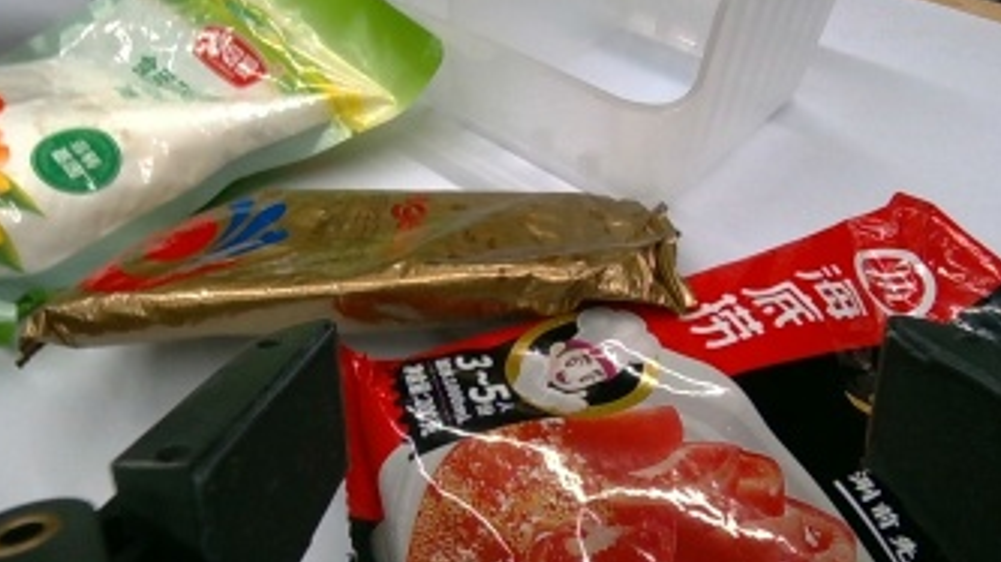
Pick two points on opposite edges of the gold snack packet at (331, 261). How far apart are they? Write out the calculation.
Real span ≈ 16.8 cm
Endpoints: (89, 279), (673, 236)
Apparent span = √((673 − 89)² + (279 − 236)²) = 586 px
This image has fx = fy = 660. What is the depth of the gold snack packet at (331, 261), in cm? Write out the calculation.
Depth = focal length × real span ÷ apparent span = 660 × 16.8 ÷ 586 = 18.9 cm
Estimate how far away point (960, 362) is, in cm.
7.7
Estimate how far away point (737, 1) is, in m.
0.199
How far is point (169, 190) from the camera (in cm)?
23.2
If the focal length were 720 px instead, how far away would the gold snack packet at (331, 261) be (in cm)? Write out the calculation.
Depth = focal length × real span ÷ apparent span = 720 × 16.8 ÷ 586 = 20.6 cm
